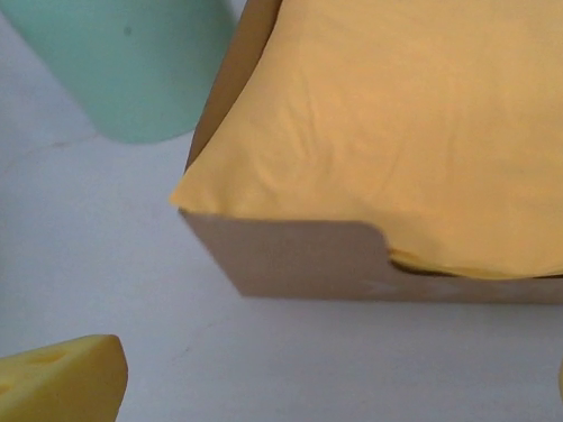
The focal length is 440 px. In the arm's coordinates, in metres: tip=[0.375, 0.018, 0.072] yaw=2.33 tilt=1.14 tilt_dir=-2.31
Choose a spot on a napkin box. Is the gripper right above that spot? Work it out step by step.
Napkin box: at (306, 258)
Going straight down, the gripper lands at: (370, 421)
Gap right in the picture: about -0.016 m
Gap up in the picture: about 0.043 m
Picture right, in the arm's axes = (cos(yaw), sin(yaw)) = (cos(2.33), sin(2.33)) = (-0.688, 0.725)
Picture up, in the arm's axes = (-sin(yaw), cos(yaw)) = (-0.725, -0.688)
Move = gap right * picture right + gap up * picture up = -0.016 * (-0.688, 0.725) + 0.043 * (-0.725, -0.688) = (-0.020, -0.041) m
New position = tip + move = (0.375, 0.018) + (-0.020, -0.041) = (0.355, -0.023) m
Length of the move = sqrt((-0.020)^2 + (-0.041)^2) = 0.046 m
Lined up (within 0.02 m)? 0.046 >= 0.02, so no
